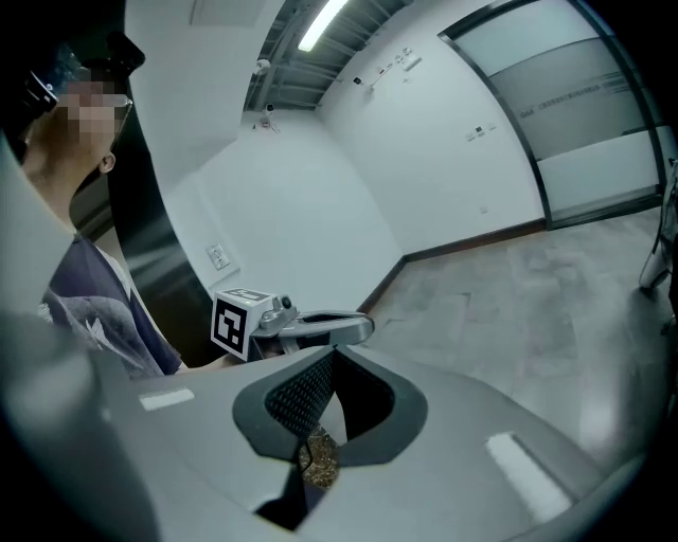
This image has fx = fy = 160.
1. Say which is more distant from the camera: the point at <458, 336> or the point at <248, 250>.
the point at <248, 250>
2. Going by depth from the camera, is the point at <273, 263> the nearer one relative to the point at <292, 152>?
yep
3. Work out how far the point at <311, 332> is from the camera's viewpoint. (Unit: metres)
0.16 metres
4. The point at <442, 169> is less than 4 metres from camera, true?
yep
